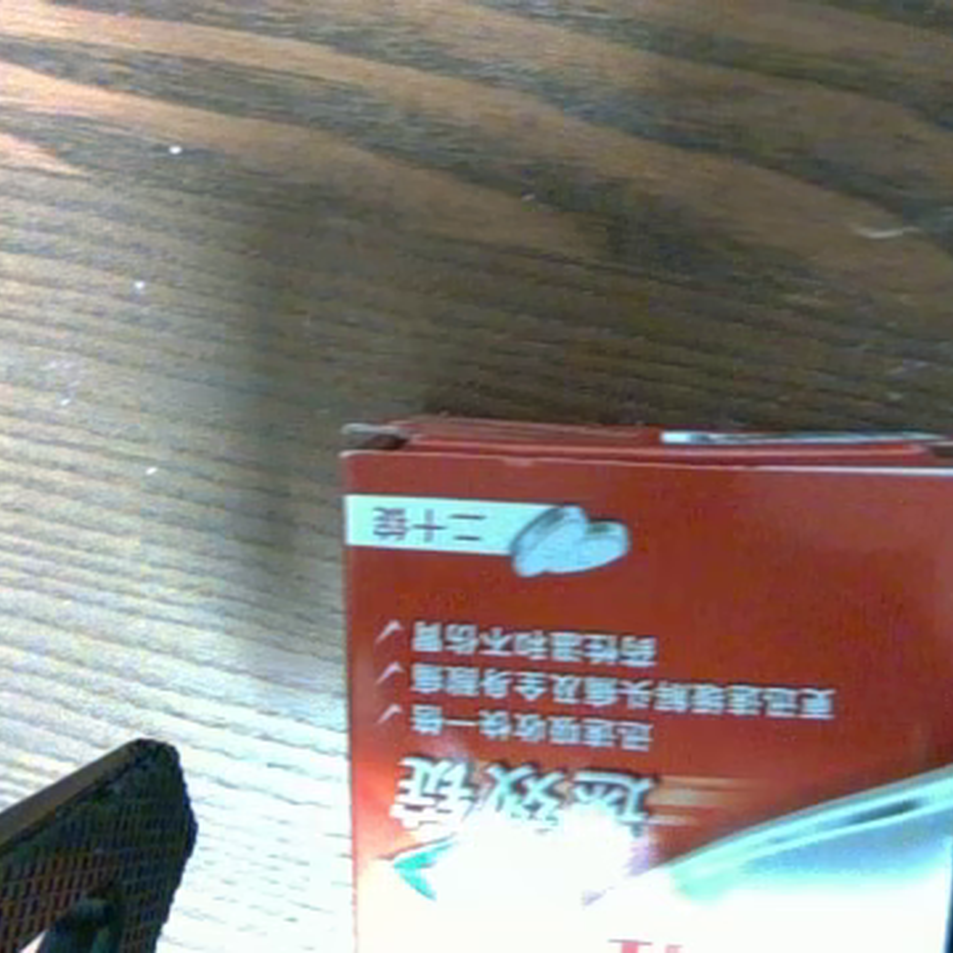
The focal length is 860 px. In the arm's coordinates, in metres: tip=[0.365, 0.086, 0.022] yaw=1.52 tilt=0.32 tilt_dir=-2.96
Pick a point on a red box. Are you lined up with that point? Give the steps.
Red box: at (665, 612)
Going straight down, the gripper lands at: (562, 773)
Offset right in the picture: about 0.011 m
Offset up in the picture: about 0.020 m
Picture right, in the arm's axes = (cos(yaw), sin(yaw)) = (cos(1.52), sin(1.52)) = (0.051, 0.999)
Picture up, in the arm's axes = (-sin(yaw), cos(yaw)) = (-0.999, 0.051)
Move = offset right * picture right + offset up * picture up = 0.011 * (0.051, 0.999) + 0.020 * (-0.999, 0.051) = (-0.019, 0.012) m
New position = tip + move = (0.365, 0.086) + (-0.019, 0.012) = (0.346, 0.098) m
Length of the move = sqrt((-0.019)^2 + 0.012^2) = 0.022 m
Lined up (within 0.02 m)? 0.022 >= 0.02, so no
